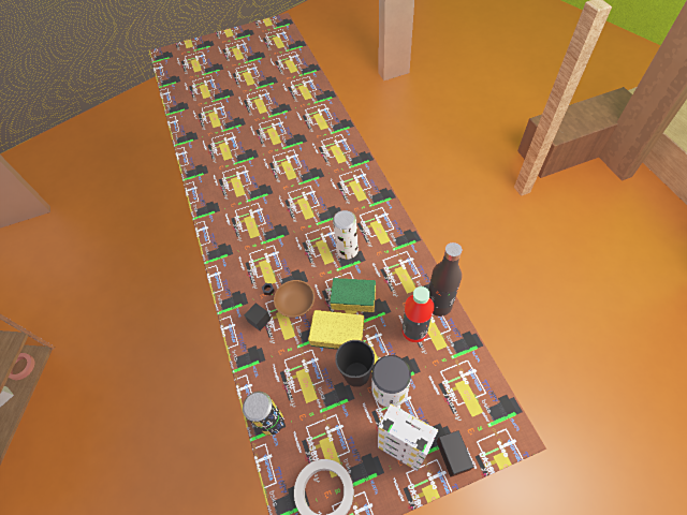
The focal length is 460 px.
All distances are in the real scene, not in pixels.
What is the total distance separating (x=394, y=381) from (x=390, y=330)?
0.601 feet

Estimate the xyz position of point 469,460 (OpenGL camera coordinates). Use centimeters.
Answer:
(22.8, -36.7, -82.3)

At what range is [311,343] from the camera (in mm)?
992

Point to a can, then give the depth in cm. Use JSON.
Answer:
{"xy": [263, 413], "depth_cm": 80.4}

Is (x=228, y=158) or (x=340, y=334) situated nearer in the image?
(x=340, y=334)

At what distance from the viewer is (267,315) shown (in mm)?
1026

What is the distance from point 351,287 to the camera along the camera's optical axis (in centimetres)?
103.7

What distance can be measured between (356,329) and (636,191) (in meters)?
1.929

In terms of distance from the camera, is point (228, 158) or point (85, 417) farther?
point (85, 417)

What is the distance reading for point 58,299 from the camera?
2.097 meters

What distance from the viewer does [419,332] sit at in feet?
3.108

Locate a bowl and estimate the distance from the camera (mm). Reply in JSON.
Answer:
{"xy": [294, 298], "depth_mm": 1067}

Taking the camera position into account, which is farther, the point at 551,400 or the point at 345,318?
the point at 551,400

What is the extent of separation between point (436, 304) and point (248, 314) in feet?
1.358

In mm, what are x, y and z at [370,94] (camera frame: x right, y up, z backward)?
(163, 971, -2719)

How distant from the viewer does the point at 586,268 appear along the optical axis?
6.612ft

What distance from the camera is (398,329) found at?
39.95 inches

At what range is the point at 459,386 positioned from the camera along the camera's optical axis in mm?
940

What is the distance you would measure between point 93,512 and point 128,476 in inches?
5.86
